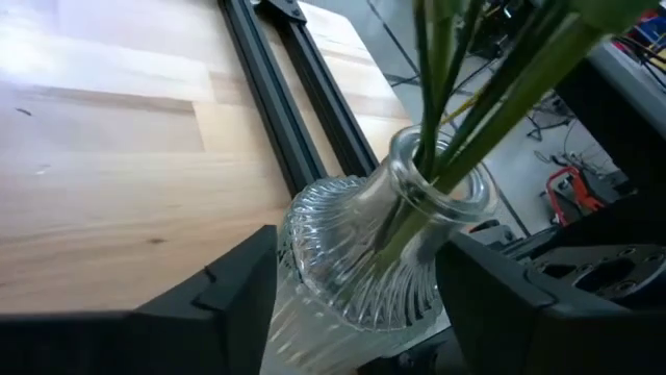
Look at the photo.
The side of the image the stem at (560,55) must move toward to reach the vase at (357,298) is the left.
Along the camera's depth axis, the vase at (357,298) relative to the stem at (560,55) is farther.
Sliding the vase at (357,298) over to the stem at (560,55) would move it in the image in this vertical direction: up.
